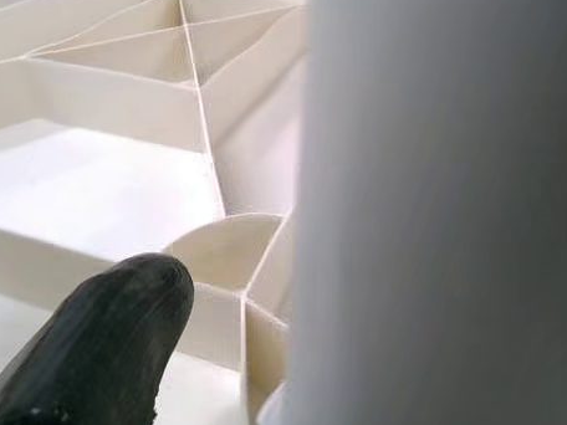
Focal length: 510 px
### closer one? the point at column 147, row 414 / the point at column 483, row 194
It looks like the point at column 483, row 194 is nearer.

### I'm wondering how far the point at column 23, row 380 is from the point at column 460, row 291.
Estimated: 52 millimeters.

### Along the viewing direction, how far away is the point at column 23, row 380?
The depth is 60 millimeters.

